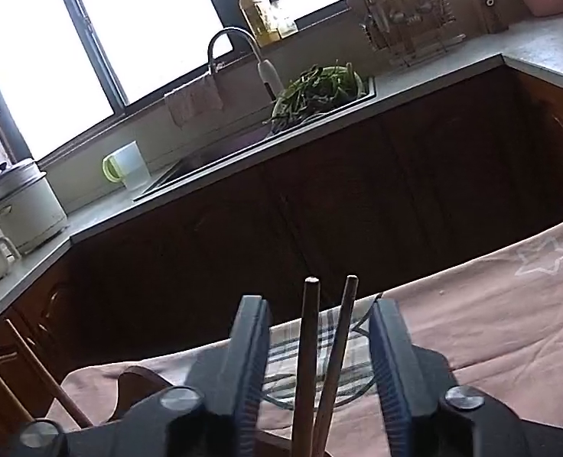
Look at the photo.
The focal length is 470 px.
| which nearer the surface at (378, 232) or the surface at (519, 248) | surface at (519, 248) |
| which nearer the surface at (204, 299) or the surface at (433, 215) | surface at (433, 215) |
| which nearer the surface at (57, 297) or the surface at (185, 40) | surface at (57, 297) |
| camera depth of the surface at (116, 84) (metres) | 2.03 |
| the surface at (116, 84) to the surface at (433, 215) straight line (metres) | 1.56 |
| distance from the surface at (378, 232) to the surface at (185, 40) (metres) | 1.24 |
